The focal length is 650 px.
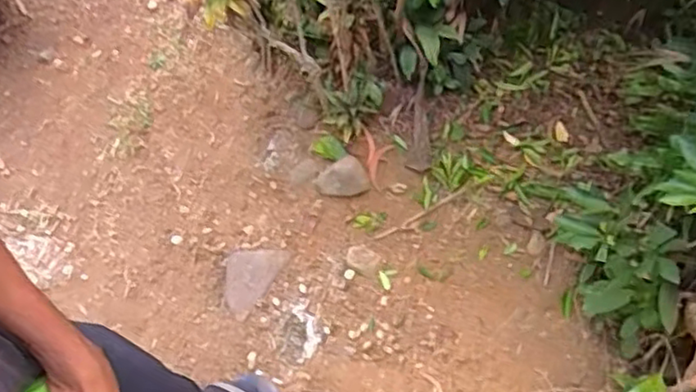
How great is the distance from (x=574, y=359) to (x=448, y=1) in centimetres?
81.3

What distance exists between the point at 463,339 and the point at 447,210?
0.304 meters

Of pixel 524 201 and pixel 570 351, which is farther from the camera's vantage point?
pixel 524 201

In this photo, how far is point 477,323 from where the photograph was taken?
1.416 m

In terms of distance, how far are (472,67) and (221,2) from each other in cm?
72.8

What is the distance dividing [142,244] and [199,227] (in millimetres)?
137

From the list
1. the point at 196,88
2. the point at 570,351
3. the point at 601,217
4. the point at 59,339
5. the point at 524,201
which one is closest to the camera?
the point at 59,339

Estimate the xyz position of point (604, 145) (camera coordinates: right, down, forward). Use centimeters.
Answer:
(61.2, -12.0, 156.2)

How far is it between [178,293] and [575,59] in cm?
115.6

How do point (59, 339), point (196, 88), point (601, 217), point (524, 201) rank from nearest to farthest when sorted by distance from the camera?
point (59, 339)
point (601, 217)
point (524, 201)
point (196, 88)

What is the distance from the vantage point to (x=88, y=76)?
1.768m

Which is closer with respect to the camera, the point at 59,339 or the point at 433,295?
the point at 59,339

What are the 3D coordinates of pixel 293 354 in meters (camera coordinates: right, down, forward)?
(-0.117, 0.340, 1.405)

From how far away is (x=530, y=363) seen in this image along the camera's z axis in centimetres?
135.4

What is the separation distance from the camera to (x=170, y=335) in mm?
1446

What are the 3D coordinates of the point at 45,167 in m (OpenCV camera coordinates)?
(-0.761, -0.071, 1.647)

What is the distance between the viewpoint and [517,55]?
65.78 inches

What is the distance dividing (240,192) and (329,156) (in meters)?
0.236

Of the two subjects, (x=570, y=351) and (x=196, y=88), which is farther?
(x=196, y=88)

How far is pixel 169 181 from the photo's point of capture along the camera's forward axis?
1.626 metres

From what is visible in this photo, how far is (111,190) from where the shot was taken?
1611 mm

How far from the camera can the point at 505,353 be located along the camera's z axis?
1374 mm

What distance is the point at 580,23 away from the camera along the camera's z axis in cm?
180.1
